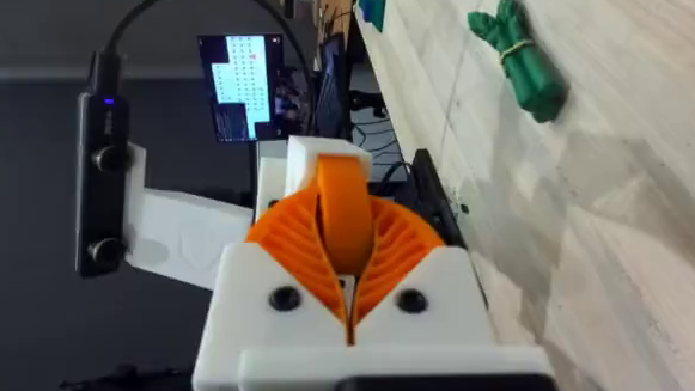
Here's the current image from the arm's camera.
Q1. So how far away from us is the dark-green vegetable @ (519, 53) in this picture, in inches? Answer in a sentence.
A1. In camera coordinates, the dark-green vegetable @ (519, 53) has a depth of 11.2 in.

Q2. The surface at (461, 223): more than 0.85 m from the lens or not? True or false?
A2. false

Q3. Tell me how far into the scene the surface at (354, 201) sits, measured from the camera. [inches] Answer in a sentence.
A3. The camera is separated from the surface at (354, 201) by 6.6 in.

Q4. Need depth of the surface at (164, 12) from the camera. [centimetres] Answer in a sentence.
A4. Measured from the camera, the surface at (164, 12) is 229.1 cm away.

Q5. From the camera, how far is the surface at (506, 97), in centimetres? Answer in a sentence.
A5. The surface at (506, 97) is at a depth of 33.4 cm.

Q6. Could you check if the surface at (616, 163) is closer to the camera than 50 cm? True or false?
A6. true

